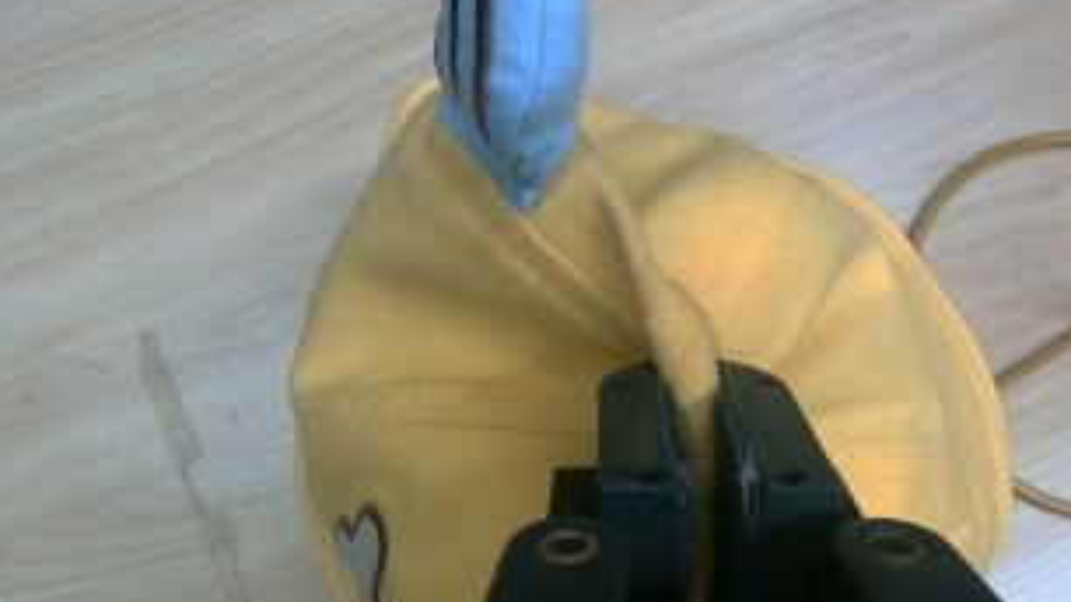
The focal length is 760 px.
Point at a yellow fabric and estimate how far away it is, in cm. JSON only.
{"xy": [694, 253], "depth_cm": 14.0}
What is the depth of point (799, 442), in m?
0.089
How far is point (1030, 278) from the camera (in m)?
0.304
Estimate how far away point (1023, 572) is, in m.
0.279
